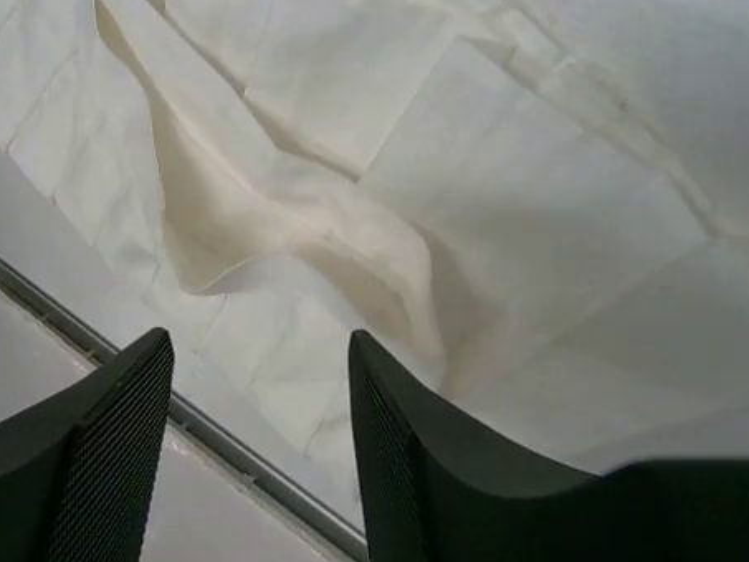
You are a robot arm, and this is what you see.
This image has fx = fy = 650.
Question for the scene: gripper goes 190 mm ahead in its facing direction — is the spot at (318, 142) still beyond it? True or false?

false

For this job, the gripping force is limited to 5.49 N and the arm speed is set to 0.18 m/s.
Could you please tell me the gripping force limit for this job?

The gripping force limit is 5.49 N.

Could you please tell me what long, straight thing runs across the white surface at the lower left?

A grey strip

Would a 90 mm advance of the TCP along its approach vector fall short of the rail at (86, 342)? True or false?

true

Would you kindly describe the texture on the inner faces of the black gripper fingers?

Fine ridges

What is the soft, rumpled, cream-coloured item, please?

A piece of cloth

